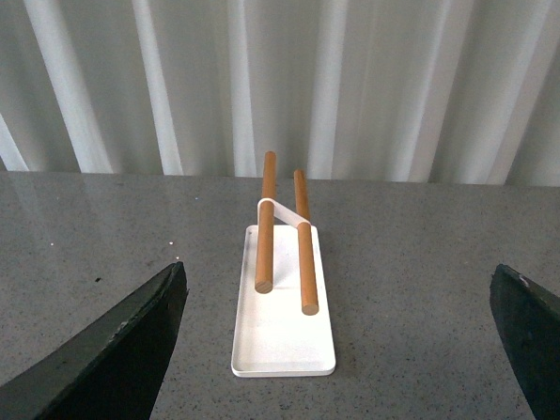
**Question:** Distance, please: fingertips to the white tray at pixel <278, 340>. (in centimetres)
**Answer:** The gap is 33.1cm.

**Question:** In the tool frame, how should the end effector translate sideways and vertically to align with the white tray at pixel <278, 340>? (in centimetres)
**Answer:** It's 3.2cm to the left and 26.4cm down.

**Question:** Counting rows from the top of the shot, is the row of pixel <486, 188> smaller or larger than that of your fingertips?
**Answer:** The row number is smaller for pixel <486, 188>.

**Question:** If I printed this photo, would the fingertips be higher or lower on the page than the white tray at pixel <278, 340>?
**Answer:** The fingertips are higher in the photo.

